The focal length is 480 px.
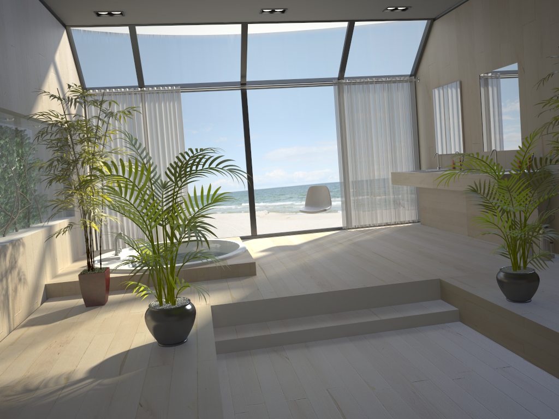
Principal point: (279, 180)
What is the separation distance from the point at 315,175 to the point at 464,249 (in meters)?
12.1

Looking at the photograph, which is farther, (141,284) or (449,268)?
(449,268)

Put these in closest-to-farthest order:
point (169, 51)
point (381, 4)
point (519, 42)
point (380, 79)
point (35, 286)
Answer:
point (35, 286), point (519, 42), point (381, 4), point (380, 79), point (169, 51)

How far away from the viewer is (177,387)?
2282 millimetres

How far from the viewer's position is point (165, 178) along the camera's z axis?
6.32 m

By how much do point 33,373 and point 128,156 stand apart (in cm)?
396

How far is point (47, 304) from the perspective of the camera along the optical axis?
12.9ft

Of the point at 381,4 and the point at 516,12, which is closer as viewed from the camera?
the point at 516,12

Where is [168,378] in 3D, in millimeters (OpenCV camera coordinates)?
(-550, 979, 2390)

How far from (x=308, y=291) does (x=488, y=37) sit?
3.47m

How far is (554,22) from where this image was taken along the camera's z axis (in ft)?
14.0

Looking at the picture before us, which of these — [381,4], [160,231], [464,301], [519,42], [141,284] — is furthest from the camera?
[160,231]

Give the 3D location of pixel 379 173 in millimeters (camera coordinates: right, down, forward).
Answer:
(1409, -103, 6796)

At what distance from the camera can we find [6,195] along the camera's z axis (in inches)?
141

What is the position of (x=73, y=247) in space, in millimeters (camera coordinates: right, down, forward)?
(-2200, 722, 5173)

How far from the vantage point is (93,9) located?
5.04 m

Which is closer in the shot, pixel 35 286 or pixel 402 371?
pixel 402 371

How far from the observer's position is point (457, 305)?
364cm

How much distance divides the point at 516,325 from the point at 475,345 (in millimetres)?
323

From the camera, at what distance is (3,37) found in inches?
142

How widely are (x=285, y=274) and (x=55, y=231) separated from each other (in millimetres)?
2208

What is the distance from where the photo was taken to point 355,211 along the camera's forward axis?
6759 mm

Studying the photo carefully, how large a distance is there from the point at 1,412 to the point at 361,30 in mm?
16325
